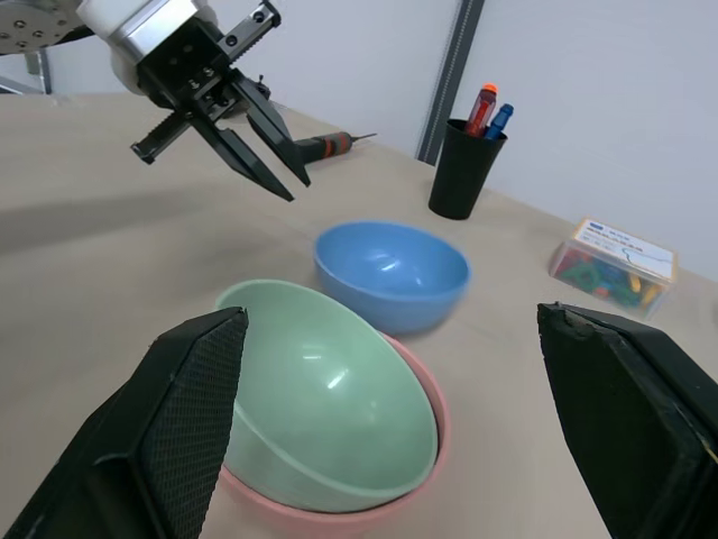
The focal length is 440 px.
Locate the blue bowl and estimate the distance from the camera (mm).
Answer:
(393,276), 420 mm

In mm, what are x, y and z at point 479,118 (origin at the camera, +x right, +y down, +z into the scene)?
(159, -189, 552)

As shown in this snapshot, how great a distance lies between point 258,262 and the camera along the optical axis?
41.9 centimetres

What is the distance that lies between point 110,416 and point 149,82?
0.815 feet

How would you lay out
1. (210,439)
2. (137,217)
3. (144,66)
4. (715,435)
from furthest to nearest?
1. (137,217)
2. (144,66)
3. (210,439)
4. (715,435)

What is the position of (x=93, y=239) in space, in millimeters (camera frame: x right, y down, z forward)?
(-232, -26, 395)

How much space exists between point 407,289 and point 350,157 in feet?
1.239

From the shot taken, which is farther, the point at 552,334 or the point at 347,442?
the point at 347,442

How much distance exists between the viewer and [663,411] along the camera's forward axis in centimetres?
6.0

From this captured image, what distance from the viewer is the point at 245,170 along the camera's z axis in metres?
0.301

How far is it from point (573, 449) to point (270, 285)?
8.39 inches

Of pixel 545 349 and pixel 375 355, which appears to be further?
pixel 375 355

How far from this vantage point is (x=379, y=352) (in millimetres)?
289

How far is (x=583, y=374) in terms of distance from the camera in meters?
0.078

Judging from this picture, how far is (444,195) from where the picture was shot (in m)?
0.597

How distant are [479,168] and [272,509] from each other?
491 mm

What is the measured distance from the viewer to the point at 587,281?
20.06 inches

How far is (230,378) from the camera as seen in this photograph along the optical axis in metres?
0.090

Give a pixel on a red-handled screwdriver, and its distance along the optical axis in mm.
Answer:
(331, 143), 704 mm
